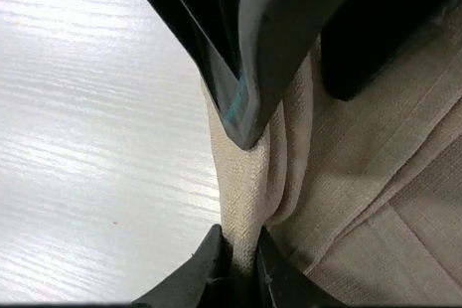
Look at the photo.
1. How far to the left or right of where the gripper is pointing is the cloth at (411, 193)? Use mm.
Right: 58 millimetres
